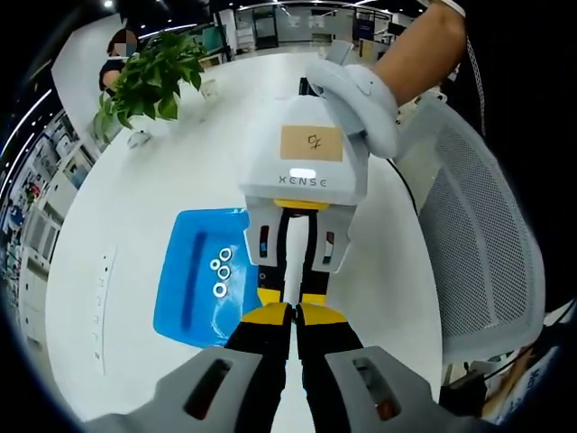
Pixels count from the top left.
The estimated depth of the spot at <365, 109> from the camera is 7 centimeters.
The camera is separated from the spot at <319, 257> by 15 centimeters.
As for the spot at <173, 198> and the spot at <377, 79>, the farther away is the spot at <173, 198>.
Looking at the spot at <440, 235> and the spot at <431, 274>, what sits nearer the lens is the spot at <431, 274>.
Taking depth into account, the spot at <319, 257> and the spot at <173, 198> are 31 centimeters apart.
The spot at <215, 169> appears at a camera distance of 35 centimeters.
